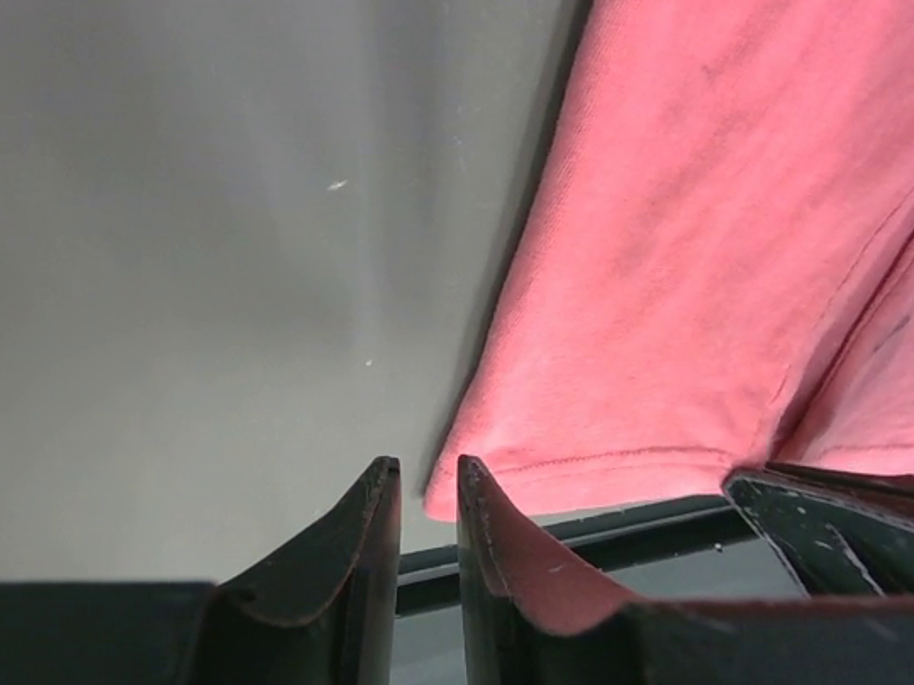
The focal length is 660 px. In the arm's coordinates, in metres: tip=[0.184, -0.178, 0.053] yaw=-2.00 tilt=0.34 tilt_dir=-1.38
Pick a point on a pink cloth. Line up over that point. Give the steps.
Pink cloth: at (750, 163)
Going straight down, the gripper lands at: (383, 361)
Offset right in the image ≈ 0.097 m
Offset up in the image ≈ 0.047 m
Image right, in the arm's axes = (cos(yaw), sin(yaw)) = (cos(-2.00), sin(-2.00)) = (-0.416, -0.909)
Image up, in the arm's axes = (-sin(yaw), cos(yaw)) = (0.909, -0.416)
Move = offset right × image right + offset up × image up = 0.097 × (-0.416, -0.909) + 0.047 × (0.909, -0.416) = (0.002, -0.108) m
New position = tip + move = (0.184, -0.178) + (0.002, -0.108) = (0.186, -0.286) m
Distance to move = √(0.002² + (-0.108)²) = 0.108 m
Lined up already (within 0.02 m)? 0.108 ≥ 0.02, so no
